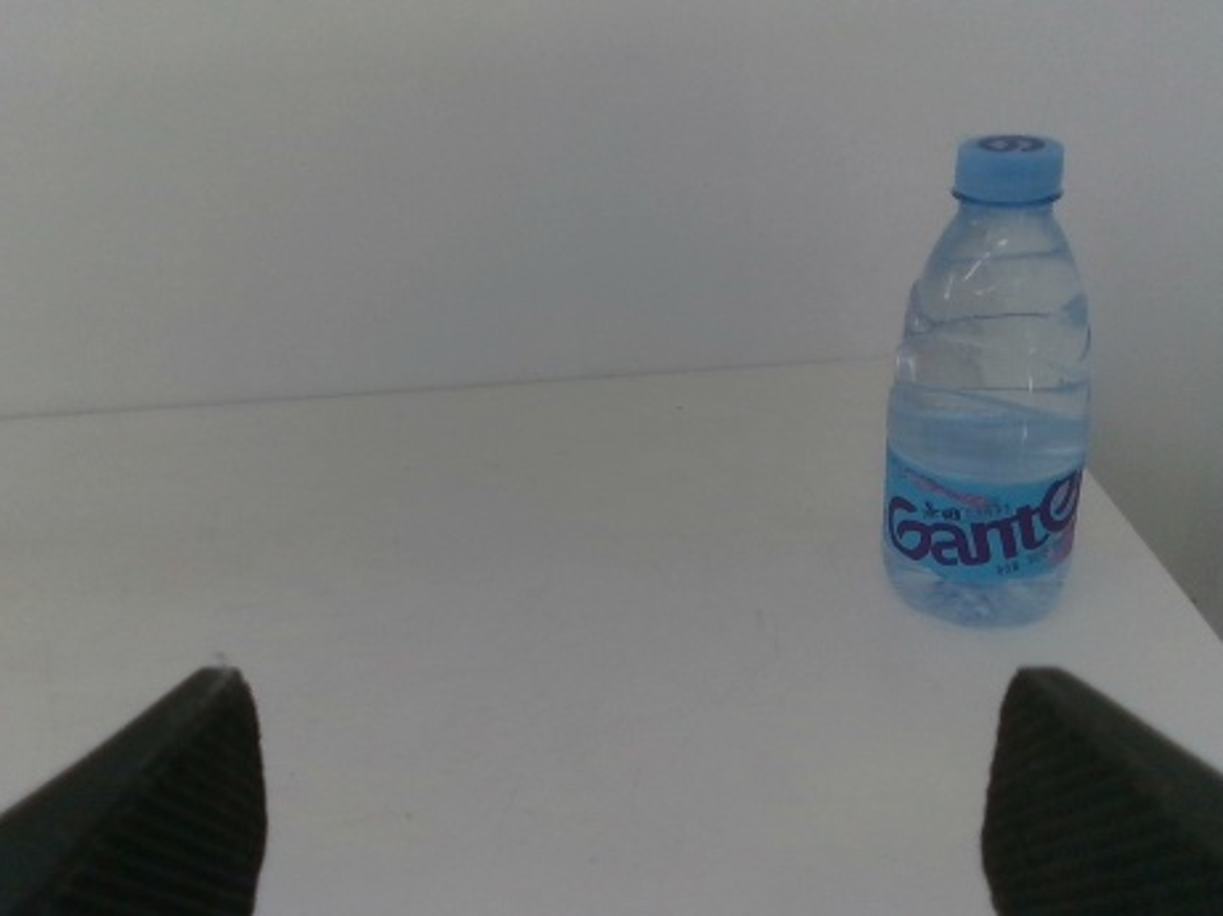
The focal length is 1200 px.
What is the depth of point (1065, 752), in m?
0.102
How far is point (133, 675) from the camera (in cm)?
42.7
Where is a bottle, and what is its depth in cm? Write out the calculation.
Position in the image: (990, 375)
Edge pixels: (974, 625), (1005, 138)
Size in the image = sqrt((1005 - 974)^2 + (625 - 138)^2) = 488 px
Actual size ≈ 15.9 cm
Depth = focal length * actual size / size in the image = 1200 * 15.9 / 488 = 39.1 cm
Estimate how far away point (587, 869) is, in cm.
32.9
